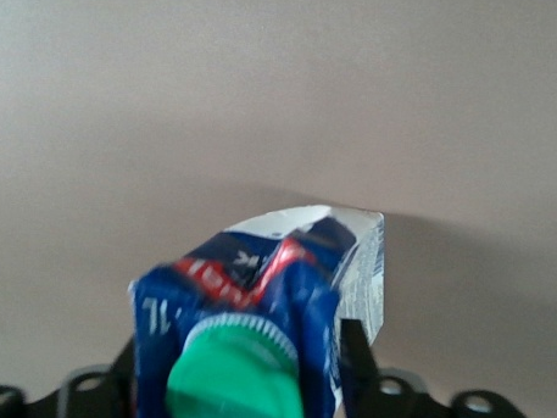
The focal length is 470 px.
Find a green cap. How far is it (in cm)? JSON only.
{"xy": [233, 403], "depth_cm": 12.4}
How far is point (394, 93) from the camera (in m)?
0.277
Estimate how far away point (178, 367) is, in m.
0.126
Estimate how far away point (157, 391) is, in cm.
12.8
